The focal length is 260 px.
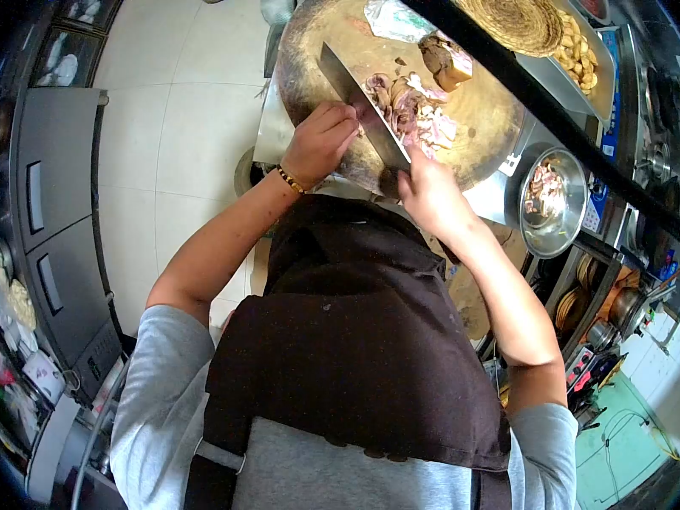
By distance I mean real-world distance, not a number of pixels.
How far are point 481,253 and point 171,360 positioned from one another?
1.055ft

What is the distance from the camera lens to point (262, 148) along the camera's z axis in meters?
0.432

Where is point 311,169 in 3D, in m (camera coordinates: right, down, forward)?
(-0.036, -0.106, 0.313)

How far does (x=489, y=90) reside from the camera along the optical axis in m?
0.315

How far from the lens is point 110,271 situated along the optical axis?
122.3 cm

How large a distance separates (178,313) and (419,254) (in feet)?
0.987

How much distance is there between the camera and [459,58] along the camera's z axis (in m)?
0.261

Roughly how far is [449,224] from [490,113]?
26.0 centimetres

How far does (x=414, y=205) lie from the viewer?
264mm

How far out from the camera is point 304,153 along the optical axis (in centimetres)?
30.1

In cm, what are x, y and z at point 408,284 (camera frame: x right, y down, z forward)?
(7.1, 3.1, 26.2)

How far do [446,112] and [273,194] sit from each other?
286 millimetres

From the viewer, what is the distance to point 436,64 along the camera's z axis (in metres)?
0.282

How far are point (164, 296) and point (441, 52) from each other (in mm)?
480

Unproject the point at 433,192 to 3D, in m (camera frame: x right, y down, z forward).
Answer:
(0.095, -0.064, 0.248)

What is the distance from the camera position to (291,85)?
0.990ft

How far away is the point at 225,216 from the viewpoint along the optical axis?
0.993 feet
